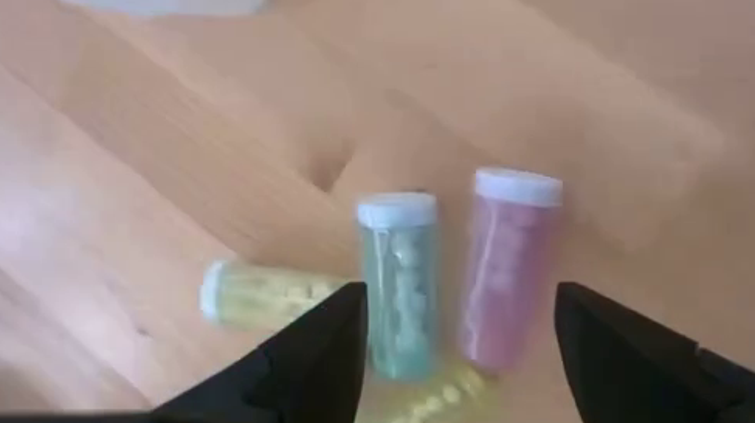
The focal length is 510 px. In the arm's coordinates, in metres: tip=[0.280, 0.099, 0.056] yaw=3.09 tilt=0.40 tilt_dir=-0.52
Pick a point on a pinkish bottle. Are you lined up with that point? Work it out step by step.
Pinkish bottle: at (517, 196)
Where the gripper would land: (518, 249)
Gap right in the picture: about -0.001 m
Gap up in the picture: about 0.017 m
Picture right, in the arm's axes = (cos(yaw), sin(yaw)) = (cos(3.09), sin(3.09)) = (-0.999, 0.052)
Picture up, in the arm's axes = (-sin(yaw), cos(yaw)) = (-0.052, -0.999)
Move = gap right * picture right + gap up * picture up = -0.001 * (-0.999, 0.052) + 0.017 * (-0.052, -0.999) = (0.000, -0.017) m
Goal = tip + move = (0.280, 0.099) + (0.000, -0.017) = (0.280, 0.082) m
Length of the move = sqrt(0.000^2 + (-0.017)^2) = 0.017 m
Lined up (within 0.02 m)? 0.017 < 0.02, so yes
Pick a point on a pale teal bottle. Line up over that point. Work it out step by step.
Pale teal bottle: at (397, 216)
Where the gripper would land: (518, 249)
Gap right in the picture: about -0.038 m
Gap up in the picture: about 0.010 m
Picture right, in the arm's axes = (cos(yaw), sin(yaw)) = (cos(3.09), sin(3.09)) = (-0.999, 0.052)
Picture up, in the arm's axes = (-sin(yaw), cos(yaw)) = (-0.052, -0.999)
Move = gap right * picture right + gap up * picture up = -0.038 * (-0.999, 0.052) + 0.010 * (-0.052, -0.999) = (0.037, -0.012) m
Goal = tip + move = (0.280, 0.099) + (0.037, -0.012) = (0.317, 0.087) m
Length of the move = sqrt(0.037^2 + (-0.012)^2) = 0.039 m
Lined up already (within 0.02 m)? 0.039 >= 0.02, so no
